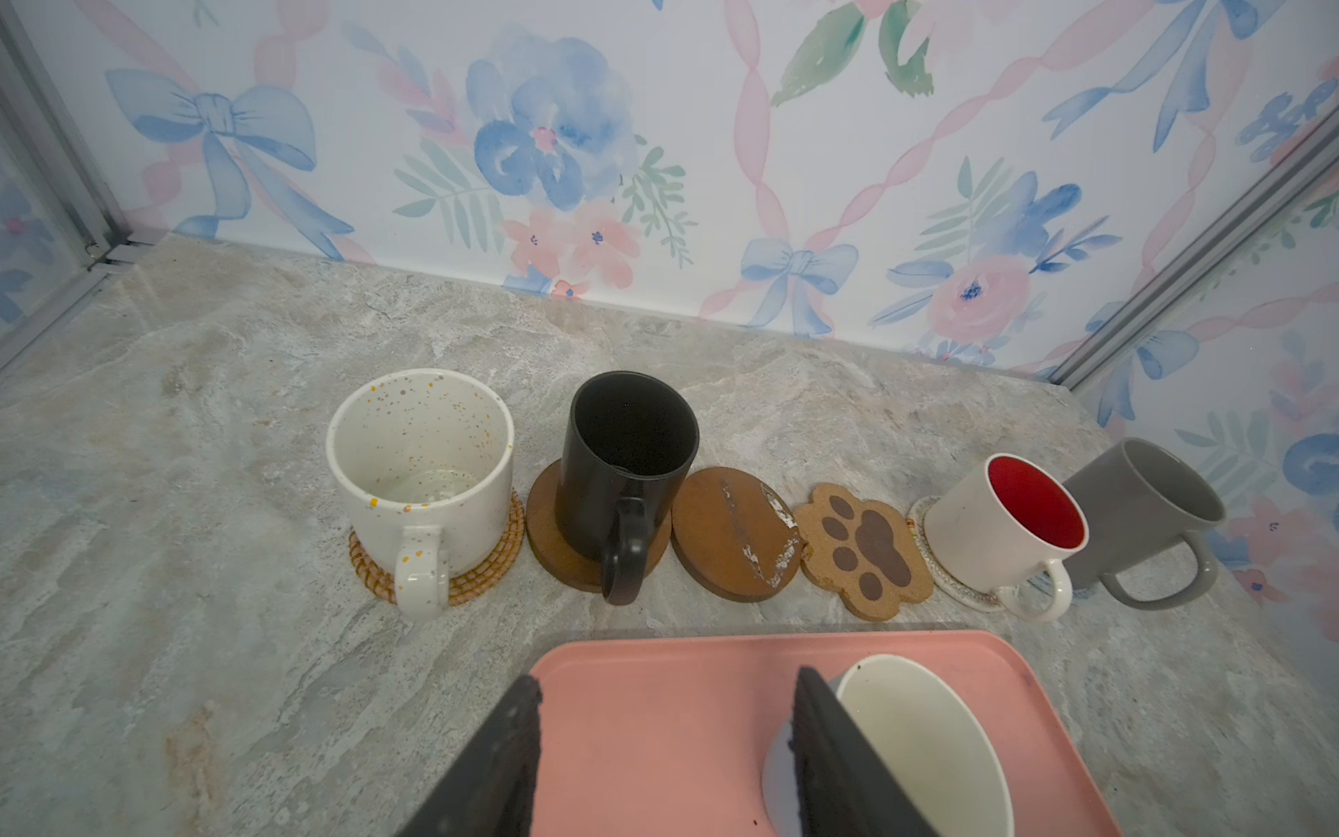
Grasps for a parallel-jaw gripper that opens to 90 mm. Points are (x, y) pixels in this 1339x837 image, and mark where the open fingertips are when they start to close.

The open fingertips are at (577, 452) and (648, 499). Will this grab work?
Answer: No

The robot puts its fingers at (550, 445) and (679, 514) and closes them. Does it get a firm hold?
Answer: Yes

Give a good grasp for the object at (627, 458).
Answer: [[552, 451], [694, 488]]

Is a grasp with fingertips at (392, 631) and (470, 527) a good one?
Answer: No

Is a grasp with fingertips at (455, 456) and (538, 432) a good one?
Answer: Yes

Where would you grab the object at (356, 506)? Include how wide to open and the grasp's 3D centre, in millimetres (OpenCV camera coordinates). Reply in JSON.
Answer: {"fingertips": [[379, 581], [531, 476]], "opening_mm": 90, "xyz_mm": [-106, 49, 253]}

